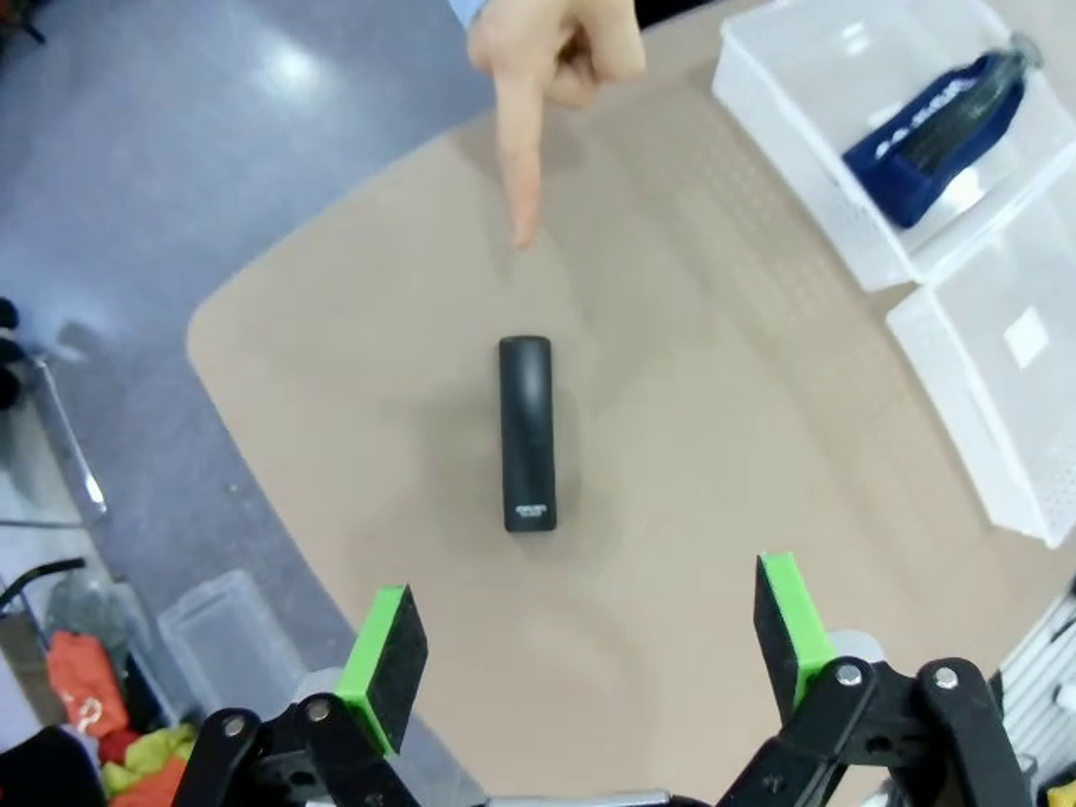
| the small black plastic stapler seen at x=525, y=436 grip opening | 3 cm |
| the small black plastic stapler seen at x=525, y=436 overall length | 11 cm |
